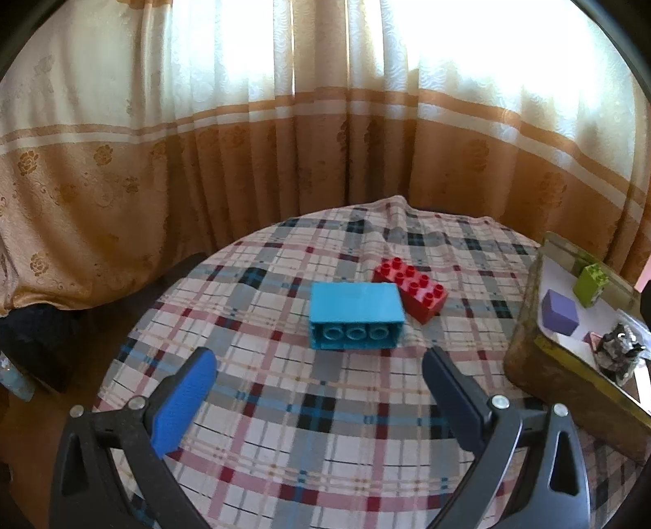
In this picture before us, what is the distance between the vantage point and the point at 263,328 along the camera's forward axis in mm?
184

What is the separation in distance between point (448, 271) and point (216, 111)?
85.0cm

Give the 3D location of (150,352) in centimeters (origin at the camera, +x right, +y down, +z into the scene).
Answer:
(-13.6, 6.7, 15.1)

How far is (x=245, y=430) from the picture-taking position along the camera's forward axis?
0.391 feet

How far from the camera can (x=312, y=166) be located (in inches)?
23.58

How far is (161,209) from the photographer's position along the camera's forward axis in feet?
2.97

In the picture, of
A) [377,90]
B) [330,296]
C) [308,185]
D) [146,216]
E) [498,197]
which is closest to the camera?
[330,296]

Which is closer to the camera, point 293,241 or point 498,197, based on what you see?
point 293,241

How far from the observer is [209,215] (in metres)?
1.01

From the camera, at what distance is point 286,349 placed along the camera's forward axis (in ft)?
0.56

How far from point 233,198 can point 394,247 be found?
2.396 feet

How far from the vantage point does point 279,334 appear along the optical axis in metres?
0.18

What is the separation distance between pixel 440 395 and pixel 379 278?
14.1 cm

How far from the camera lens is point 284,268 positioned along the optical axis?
0.24 metres

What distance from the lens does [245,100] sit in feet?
2.05

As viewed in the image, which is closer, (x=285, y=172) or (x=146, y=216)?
(x=285, y=172)

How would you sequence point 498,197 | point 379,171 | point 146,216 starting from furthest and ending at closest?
1. point 146,216
2. point 379,171
3. point 498,197

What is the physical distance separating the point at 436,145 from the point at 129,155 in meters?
1.04

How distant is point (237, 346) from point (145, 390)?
80 millimetres

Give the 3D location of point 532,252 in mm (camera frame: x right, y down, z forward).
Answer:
(291, -22, 263)

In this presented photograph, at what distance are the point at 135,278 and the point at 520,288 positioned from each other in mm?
1189

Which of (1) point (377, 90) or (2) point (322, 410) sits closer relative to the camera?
(2) point (322, 410)

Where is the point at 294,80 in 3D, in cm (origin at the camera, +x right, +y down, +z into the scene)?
(-7.6, -48.0, 51.8)
